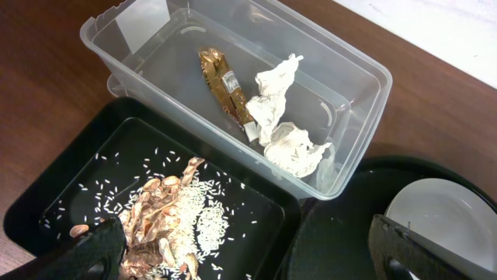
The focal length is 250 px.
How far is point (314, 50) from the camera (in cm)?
34.6
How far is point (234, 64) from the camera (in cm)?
39.5
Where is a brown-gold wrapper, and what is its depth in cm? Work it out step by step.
Location: (221, 81)
Edge pixels: (217, 100), (240, 88)
Apparent span = sqrt((240 - 217)^2 + (100 - 88)^2) = 26 px
Real span ≈ 3.6 cm
Distance from the camera = focal length * real span / apparent span = 250 * 3.6 / 26 = 34.6 cm
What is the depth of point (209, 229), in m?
0.31
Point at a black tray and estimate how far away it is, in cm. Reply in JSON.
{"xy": [128, 131], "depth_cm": 33.3}
